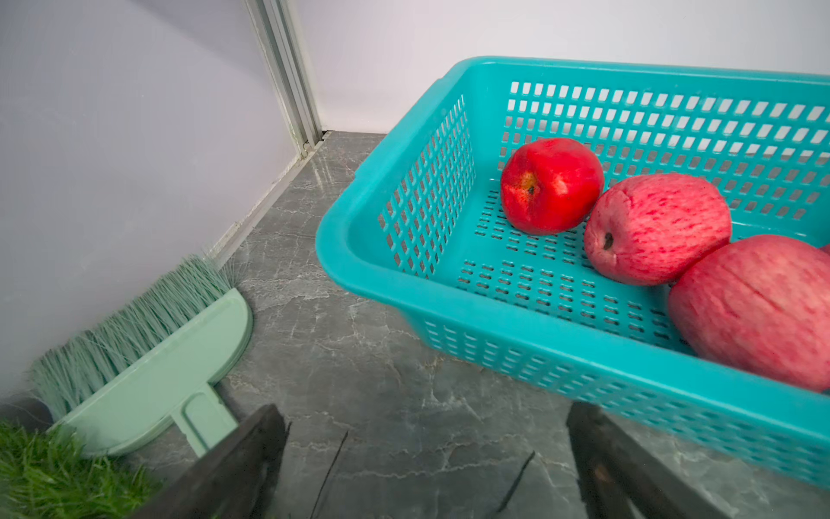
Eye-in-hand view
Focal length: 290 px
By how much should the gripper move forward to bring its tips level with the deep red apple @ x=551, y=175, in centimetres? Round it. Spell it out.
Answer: Sixteen centimetres
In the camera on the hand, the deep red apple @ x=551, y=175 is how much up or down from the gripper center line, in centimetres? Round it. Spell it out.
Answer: Four centimetres up
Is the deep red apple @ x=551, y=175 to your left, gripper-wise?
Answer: No
